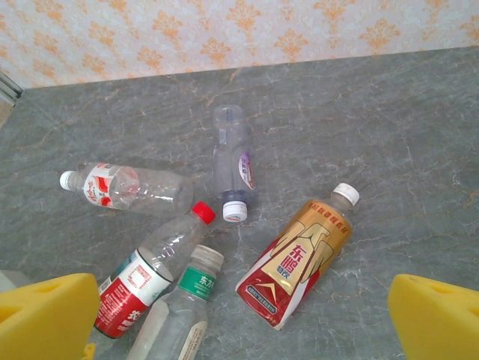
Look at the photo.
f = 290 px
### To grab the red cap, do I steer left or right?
left

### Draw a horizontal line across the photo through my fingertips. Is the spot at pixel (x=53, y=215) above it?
yes

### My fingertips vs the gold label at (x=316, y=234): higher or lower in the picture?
lower

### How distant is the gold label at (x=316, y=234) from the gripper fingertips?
approximately 24.0 centimeters

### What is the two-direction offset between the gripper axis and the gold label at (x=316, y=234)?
right by 8.1 centimeters, down by 12.2 centimeters

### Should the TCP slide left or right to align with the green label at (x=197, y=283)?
left

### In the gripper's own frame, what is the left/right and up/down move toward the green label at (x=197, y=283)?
left by 5.3 centimeters, down by 18.8 centimeters

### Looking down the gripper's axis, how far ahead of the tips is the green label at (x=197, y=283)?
approximately 18.5 centimeters

